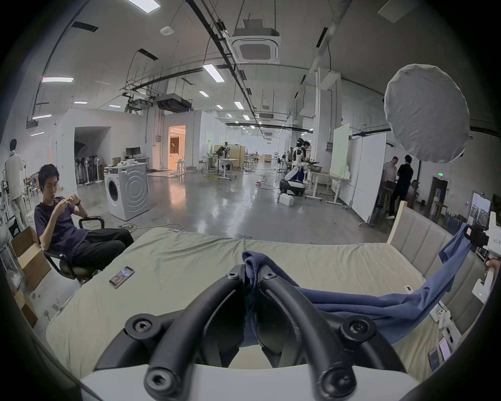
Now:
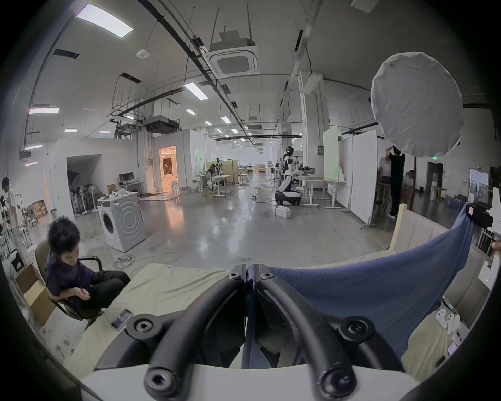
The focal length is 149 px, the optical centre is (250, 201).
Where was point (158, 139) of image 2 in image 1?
[169, 117]
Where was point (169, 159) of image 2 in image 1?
[177, 138]
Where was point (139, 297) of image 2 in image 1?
[142, 256]
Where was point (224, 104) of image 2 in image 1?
[238, 90]
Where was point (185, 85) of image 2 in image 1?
[204, 66]
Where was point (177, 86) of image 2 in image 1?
[195, 66]
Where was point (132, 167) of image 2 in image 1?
[140, 142]
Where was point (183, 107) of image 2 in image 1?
[197, 88]
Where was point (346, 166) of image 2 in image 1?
[353, 166]
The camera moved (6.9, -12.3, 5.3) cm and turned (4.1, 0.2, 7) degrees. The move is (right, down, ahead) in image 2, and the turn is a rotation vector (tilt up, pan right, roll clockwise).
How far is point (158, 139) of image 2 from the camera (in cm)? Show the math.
In image 1: (169, 117)
Lens distortion: too large to triangulate
Estimated depth ≈ 605.4 cm
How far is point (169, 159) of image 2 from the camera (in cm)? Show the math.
In image 1: (177, 138)
Lens distortion: too large to triangulate
Estimated depth ≈ 642.2 cm
